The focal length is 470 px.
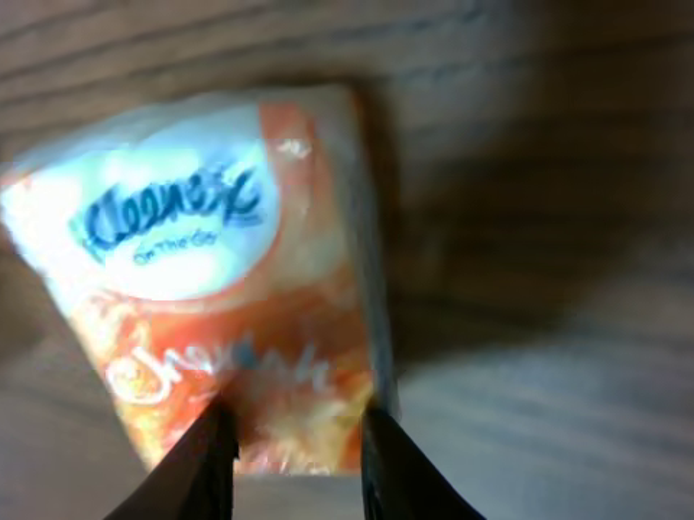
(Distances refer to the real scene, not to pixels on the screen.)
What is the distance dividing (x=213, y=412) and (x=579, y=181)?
73mm

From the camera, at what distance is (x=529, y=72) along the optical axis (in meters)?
0.070

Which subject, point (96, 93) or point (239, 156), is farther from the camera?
point (96, 93)

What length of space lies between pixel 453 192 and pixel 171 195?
4.6 cm

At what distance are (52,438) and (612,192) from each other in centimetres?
20.6

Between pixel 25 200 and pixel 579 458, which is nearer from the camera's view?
pixel 25 200

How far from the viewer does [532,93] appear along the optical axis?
0.071 meters

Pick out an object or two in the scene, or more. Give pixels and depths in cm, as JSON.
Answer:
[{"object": "orange Kleenex pack", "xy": [200, 291], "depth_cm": 7.3}]

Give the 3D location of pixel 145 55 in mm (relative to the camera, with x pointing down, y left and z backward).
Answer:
(-40, 39, -88)

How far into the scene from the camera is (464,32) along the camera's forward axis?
7.0 centimetres

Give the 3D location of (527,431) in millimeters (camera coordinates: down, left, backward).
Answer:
(36, -37, -100)

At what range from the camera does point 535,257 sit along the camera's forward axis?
83 millimetres

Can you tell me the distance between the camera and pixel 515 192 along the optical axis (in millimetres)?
79

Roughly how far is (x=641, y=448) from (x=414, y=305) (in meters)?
0.051

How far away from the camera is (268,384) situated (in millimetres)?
81

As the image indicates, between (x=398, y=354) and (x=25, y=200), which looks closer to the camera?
(x=25, y=200)

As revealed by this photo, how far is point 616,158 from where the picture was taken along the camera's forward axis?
7.2 centimetres

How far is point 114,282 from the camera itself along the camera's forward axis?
0.245ft
